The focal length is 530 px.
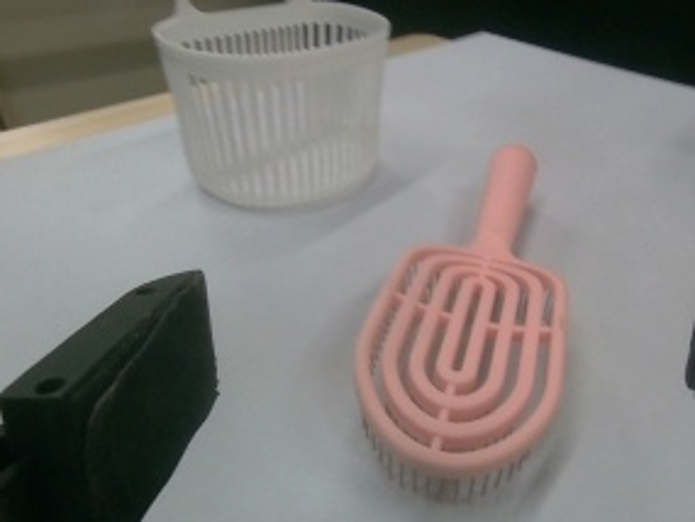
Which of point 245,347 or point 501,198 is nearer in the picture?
point 245,347

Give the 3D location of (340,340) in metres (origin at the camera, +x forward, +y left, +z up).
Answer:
(0.239, 0.003, -0.036)

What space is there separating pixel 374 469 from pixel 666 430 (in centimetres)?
11.8

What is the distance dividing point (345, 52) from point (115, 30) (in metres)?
1.410

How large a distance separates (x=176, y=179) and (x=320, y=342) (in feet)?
0.577

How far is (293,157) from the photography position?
30.0 cm

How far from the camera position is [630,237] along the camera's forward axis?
307 millimetres

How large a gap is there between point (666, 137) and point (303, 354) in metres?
0.381

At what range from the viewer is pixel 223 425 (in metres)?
0.203

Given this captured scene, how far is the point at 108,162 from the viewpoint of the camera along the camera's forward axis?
14.51 inches

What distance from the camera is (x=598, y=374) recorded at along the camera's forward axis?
0.730ft

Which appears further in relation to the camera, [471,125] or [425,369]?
[471,125]

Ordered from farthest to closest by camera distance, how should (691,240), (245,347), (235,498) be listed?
(691,240)
(245,347)
(235,498)

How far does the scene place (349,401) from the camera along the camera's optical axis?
0.212 meters

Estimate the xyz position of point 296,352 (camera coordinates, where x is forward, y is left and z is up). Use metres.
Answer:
(0.233, 0.022, -0.040)

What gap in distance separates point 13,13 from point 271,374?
56.34 inches

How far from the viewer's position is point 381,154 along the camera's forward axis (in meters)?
0.388

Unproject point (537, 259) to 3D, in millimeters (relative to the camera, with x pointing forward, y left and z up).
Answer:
(288, -107, 1)

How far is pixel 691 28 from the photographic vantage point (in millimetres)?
990

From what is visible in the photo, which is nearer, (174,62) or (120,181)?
(174,62)

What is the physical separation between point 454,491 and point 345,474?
0.039 m

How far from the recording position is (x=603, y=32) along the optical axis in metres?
1.155

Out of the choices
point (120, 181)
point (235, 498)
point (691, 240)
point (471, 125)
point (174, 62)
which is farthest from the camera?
point (471, 125)
